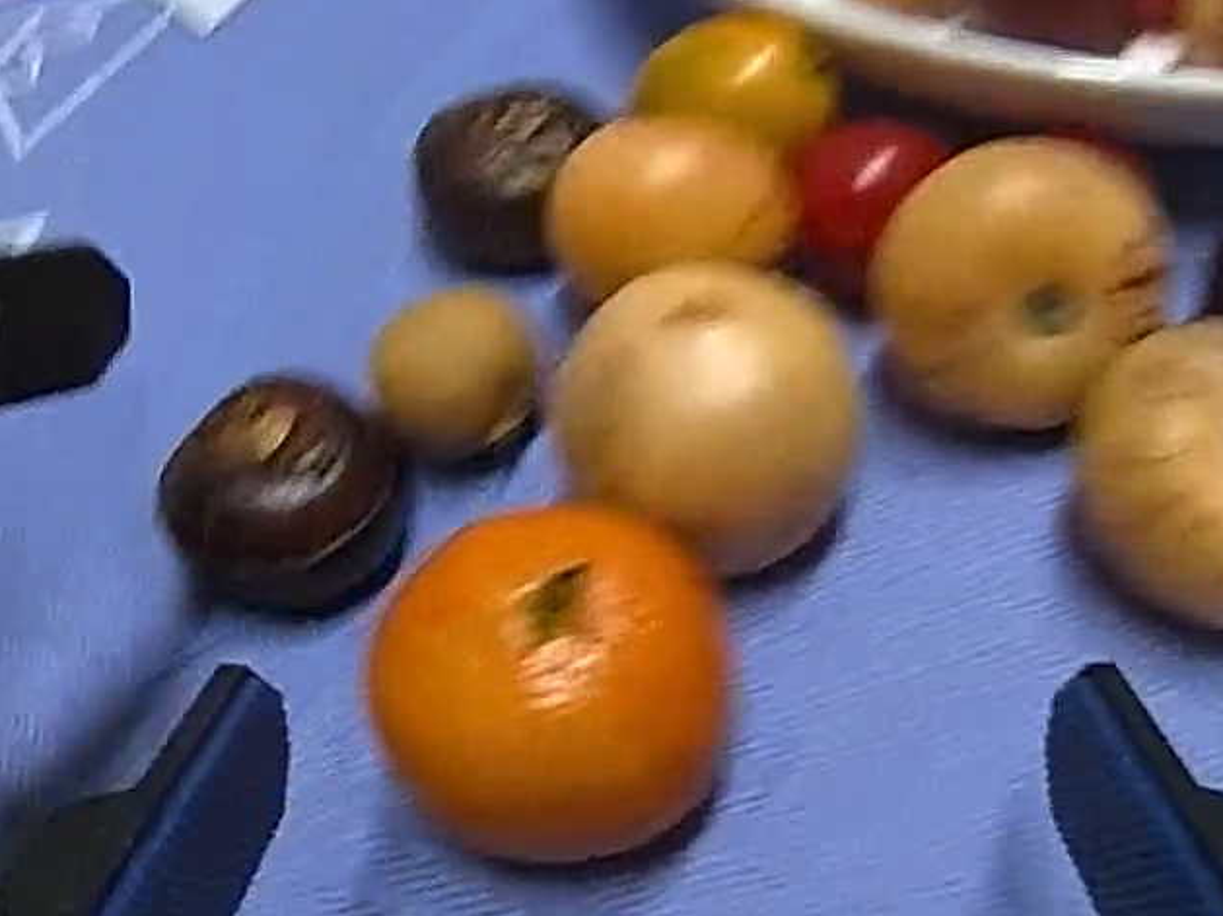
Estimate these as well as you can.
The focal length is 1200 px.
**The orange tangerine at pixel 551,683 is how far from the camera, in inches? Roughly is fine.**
5

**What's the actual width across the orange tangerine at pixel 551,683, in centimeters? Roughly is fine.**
4

